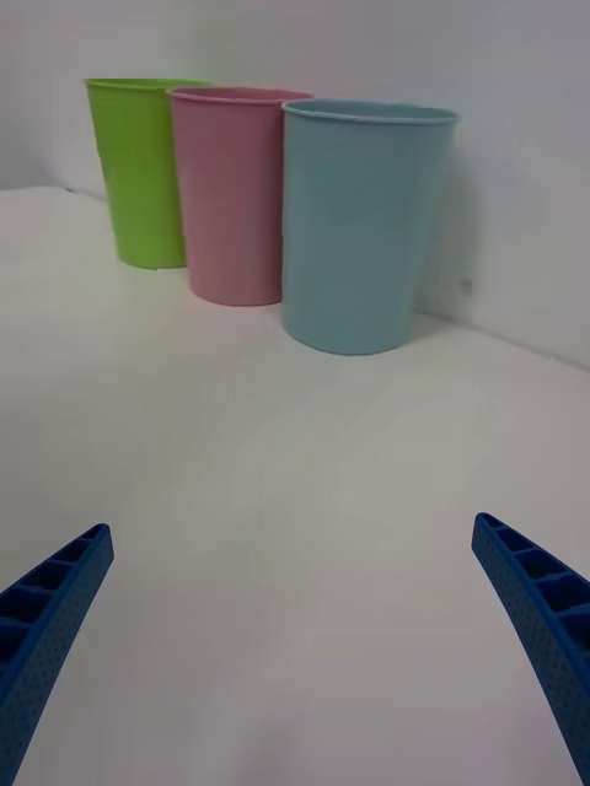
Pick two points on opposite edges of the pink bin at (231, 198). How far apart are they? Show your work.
Actual size: about 26.7 cm
Opposite edges: (240, 87), (240, 306)
Size in the image = 306 - 87 = 219 px
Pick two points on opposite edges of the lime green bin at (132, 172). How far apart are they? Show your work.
Actual size: about 26.3 cm
Opposite edges: (147, 79), (147, 268)
Size in the image = 268 - 79 = 189 px
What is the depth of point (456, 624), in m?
0.273
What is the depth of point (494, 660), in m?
0.258
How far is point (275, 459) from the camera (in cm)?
37.9
